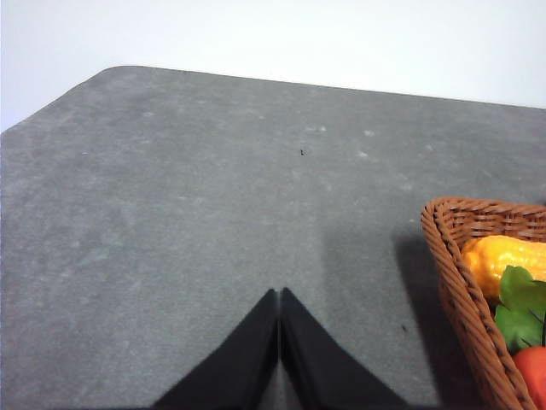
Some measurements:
Okay, how far behind the spot at (384, 201) does the spot at (499, 82) sit (centimeters)? The spot at (499, 82) is 30.0 centimeters farther back.
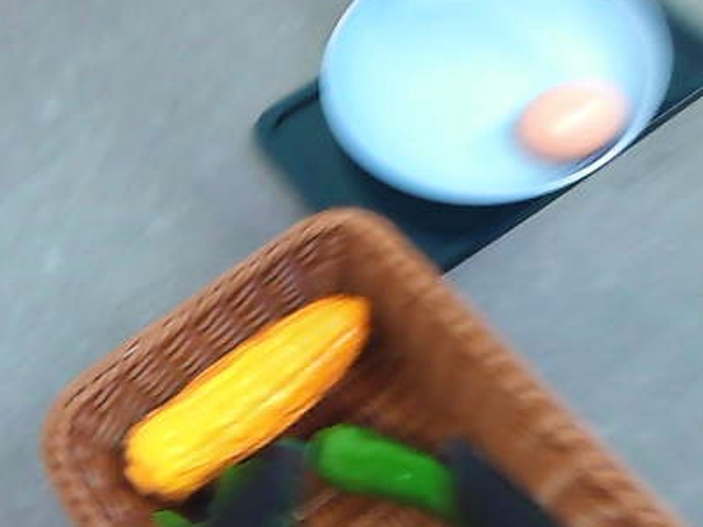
Okay, how far behind the spot at (684, 318) does the spot at (229, 83) sit (centimeters)? The spot at (229, 83) is 13.3 centimeters farther back.
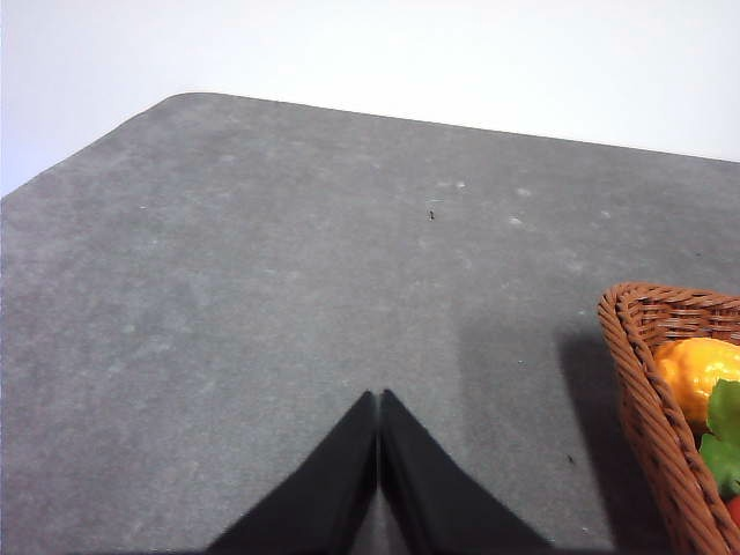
Okay, how far behind the spot at (139, 475) does the spot at (414, 377) sit (centimeters)? The spot at (414, 377) is 7.2 centimeters farther back.
